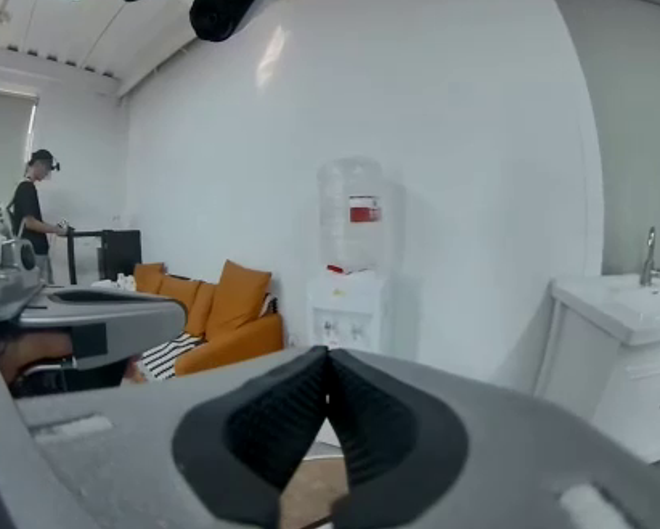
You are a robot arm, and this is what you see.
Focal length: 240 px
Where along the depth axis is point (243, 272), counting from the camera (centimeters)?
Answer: About 144.9cm.
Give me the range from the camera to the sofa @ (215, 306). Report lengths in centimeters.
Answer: The depth is 146.1cm.
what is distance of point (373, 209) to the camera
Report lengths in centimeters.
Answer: It's 91.5cm away.
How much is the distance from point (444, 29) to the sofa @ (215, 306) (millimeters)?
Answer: 2007mm or so.
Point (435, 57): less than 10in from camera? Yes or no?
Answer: No.
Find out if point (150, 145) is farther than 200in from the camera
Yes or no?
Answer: No.
